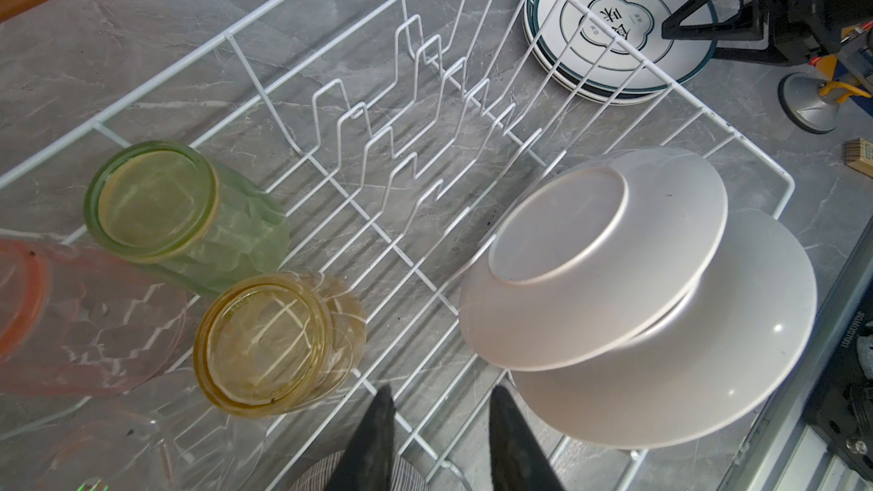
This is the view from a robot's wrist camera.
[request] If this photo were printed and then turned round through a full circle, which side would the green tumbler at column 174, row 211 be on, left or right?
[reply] left
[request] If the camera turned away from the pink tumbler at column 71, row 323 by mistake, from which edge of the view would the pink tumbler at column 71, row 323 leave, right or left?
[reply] left
